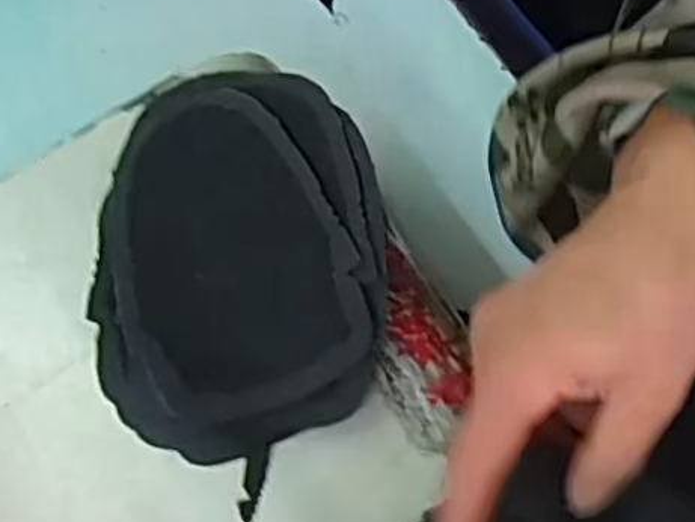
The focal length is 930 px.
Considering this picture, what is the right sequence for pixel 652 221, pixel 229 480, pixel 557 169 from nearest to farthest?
pixel 652 221
pixel 557 169
pixel 229 480

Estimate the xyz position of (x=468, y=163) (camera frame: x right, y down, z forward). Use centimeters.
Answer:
(7.2, -5.8, 54.8)

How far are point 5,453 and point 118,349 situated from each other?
0.063 m

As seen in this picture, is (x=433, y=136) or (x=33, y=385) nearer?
(x=33, y=385)

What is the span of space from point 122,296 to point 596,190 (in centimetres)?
19.4

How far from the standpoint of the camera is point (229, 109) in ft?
1.271

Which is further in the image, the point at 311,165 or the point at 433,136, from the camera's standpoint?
the point at 433,136

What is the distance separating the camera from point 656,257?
0.291 meters

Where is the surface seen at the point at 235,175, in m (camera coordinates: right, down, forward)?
(-0.044, -0.034, 0.381)

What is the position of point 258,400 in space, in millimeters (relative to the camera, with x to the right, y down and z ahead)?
(-33, 53, 359)

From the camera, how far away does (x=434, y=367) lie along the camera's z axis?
0.380 meters

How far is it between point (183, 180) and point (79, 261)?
0.060 m

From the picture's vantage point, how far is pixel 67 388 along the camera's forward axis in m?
0.388

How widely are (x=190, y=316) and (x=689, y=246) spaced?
0.626 feet

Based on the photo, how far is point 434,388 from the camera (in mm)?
376

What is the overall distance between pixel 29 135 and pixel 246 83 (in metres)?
0.243

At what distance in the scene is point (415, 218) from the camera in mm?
550

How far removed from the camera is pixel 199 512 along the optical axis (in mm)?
375

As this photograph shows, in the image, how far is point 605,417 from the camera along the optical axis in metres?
0.306

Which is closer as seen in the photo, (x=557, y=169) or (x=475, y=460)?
(x=475, y=460)

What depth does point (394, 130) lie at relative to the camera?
0.558 meters

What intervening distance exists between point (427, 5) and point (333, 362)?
1.007 feet

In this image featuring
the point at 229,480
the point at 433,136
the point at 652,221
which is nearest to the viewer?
the point at 652,221
